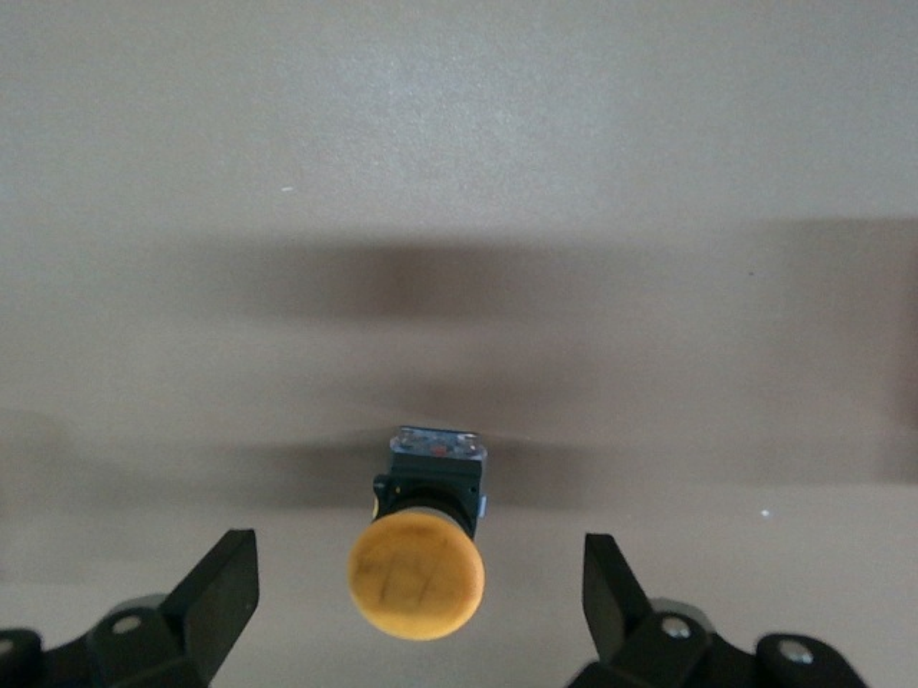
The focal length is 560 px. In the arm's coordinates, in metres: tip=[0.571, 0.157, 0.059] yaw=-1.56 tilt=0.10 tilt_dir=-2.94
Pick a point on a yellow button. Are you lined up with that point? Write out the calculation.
Yellow button: pixel (416, 569)
Going straight down, the gripper lands at: (426, 548)
Error right in the image ~ -0.002 m
Error up in the image ~ 0.002 m
Image right, in the arm's axes = (cos(yaw), sin(yaw)) = (cos(-1.56), sin(-1.56)) = (0.011, -1.000)
Image up, in the arm's axes = (-sin(yaw), cos(yaw)) = (1.000, 0.011)
Move = error right * image right + error up * image up = -0.002 * (0.011, -1.000) + 0.002 * (1.000, 0.011) = (0.002, 0.002) m
Target = tip + move = (0.571, 0.157) + (0.002, 0.002) = (0.573, 0.159) m
Length of the move = sqrt(0.002**2 + 0.002**2) = 0.003 m
Lined up (within 0.02 m)? 0.003 < 0.02, so yes
